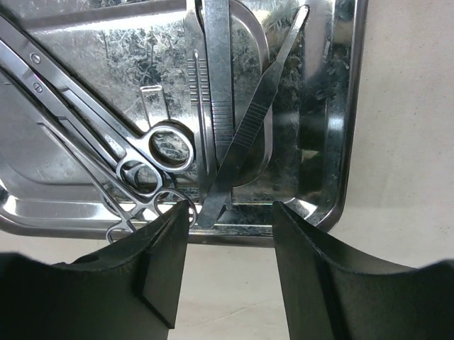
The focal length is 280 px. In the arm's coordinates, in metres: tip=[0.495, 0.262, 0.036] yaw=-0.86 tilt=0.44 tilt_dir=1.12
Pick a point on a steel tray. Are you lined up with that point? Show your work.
Steel tray: pixel (123, 47)
Going straight down, the gripper lands at: (233, 196)
Gap right in the image ~ -0.050 m
Gap up in the image ~ 0.078 m
Image right, in the arm's axes = (cos(yaw), sin(yaw)) = (cos(-0.86), sin(-0.86)) = (0.652, -0.758)
Image up, in the arm's axes = (-sin(yaw), cos(yaw)) = (0.758, 0.652)
Move = gap right * image right + gap up * image up = -0.050 * (0.652, -0.758) + 0.078 * (0.758, 0.652) = (0.027, 0.089) m
Target = tip + move = (0.495, 0.262) + (0.027, 0.089) = (0.522, 0.351) m
Distance to move = sqrt(0.027**2 + 0.089**2) = 0.093 m
Lined up (within 0.02 m)? 0.093 >= 0.02, so no
